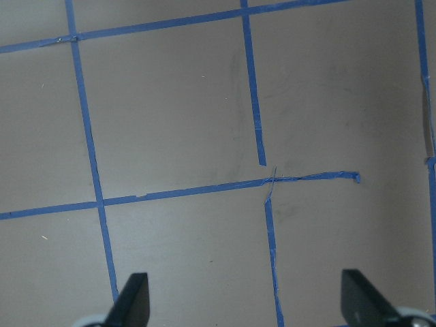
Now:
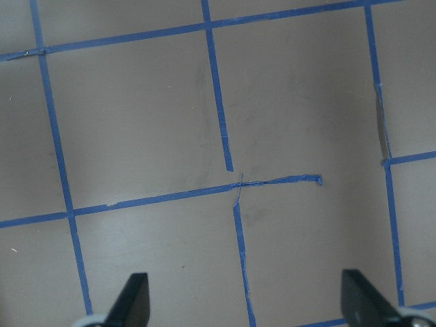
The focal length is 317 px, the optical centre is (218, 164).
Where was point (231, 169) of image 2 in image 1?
[264, 164]
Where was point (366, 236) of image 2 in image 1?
[404, 238]
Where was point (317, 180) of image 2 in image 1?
[354, 177]
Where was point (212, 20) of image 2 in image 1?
[249, 6]
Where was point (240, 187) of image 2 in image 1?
[272, 182]
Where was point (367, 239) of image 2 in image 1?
[405, 241]
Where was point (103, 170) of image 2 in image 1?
[133, 161]
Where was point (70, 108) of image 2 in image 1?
[102, 97]
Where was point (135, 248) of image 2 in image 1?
[163, 240]
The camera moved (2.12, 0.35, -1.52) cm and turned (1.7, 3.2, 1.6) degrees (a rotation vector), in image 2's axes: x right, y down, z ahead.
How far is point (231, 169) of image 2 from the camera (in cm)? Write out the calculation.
In image 1: (264, 164)
Lens distortion: small
Without the rotation = (264, 164) rotated by (-1.7, -3.2, -1.6) degrees = (246, 172)
Disparity in x = 246 − 231 = 15 px
Pixels from centre = 246 − 218 = 28 px
Depth = (focal length × move right − pixels from centre × move ahead) ÷ disparity = (317 × 2.12 − 28 × (-1.52)) ÷ 15 = (672.04 − (-42.56)) ÷ 15 = 714.6 ÷ 15 = 47.6 cm
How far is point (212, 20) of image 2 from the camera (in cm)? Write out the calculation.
In image 1: (249, 6)
Lens distortion: small
Without the rotation = (249, 6) rotated by (-1.7, -3.2, -1.6) degrees = (227, 18)
Disparity in x = 227 − 212 = 15 px
Pixels from centre = 227 − 218 = 9 px
Depth = (focal length × move right − pixels from centre × move ahead) ÷ disparity = (317 × 2.12 − 9 × (-1.52)) ÷ 15 = (672.04 − (-13.68)) ÷ 15 = 685.72 ÷ 15 = 45.7 cm
